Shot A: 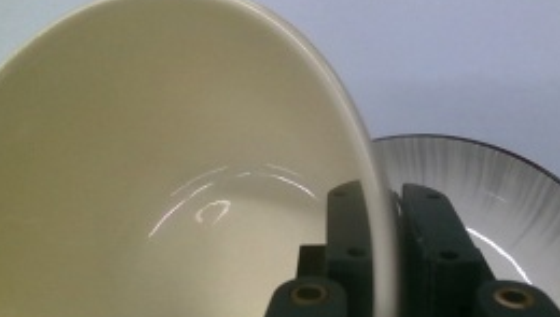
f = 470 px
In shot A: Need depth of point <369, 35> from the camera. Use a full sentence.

The camera is separated from point <369, 35> by 30.8 centimeters.

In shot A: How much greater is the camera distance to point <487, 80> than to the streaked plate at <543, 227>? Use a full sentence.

Relative to the camera, point <487, 80> is deeper than the streaked plate at <543, 227> by 7.4 centimeters.

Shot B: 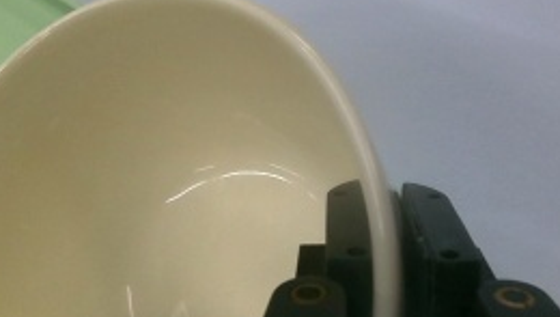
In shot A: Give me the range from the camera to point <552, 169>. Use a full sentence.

From where the picture was taken, point <552, 169> is about 20.3 centimeters away.

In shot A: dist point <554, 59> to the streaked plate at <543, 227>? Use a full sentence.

In the real scene, point <554, 59> and the streaked plate at <543, 227> are separated by 11.0 centimeters, point to point.

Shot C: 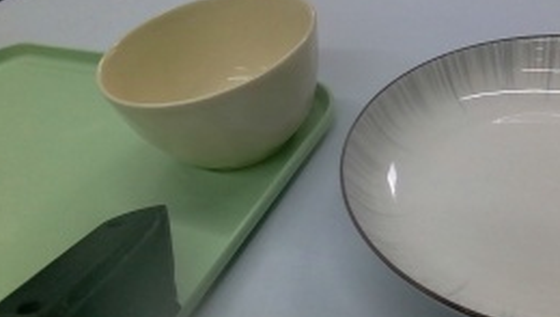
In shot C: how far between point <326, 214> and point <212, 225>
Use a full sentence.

The real-world distance between point <326, 214> and point <212, 225> is approximately 5.9 centimeters.

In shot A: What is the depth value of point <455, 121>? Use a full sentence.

Looking through the camera, point <455, 121> is about 24.0 centimeters away.

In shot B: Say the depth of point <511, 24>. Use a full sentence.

The z-distance from the camera to point <511, 24> is 13.9 centimeters.

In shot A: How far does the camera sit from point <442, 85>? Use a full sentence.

The scene depth at point <442, 85> is 25.8 centimeters.

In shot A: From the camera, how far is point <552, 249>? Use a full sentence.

The range from the camera to point <552, 249> is 16.9 centimeters.

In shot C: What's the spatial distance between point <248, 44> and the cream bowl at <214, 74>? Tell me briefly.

Straight-line distance, point <248, 44> to the cream bowl at <214, 74>: 3.1 centimeters.

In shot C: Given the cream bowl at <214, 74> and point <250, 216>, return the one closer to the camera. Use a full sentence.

Of the two, the cream bowl at <214, 74> and point <250, 216>, the one nearest the camera is point <250, 216>.

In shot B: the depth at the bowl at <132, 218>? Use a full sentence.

The photo places the bowl at <132, 218> at a depth of 15.0 centimeters.

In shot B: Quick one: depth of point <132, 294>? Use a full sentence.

The camera's distance to point <132, 294> comes out to 14.7 centimeters.

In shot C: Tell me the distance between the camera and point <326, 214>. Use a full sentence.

The depth of point <326, 214> is 23.4 centimeters.

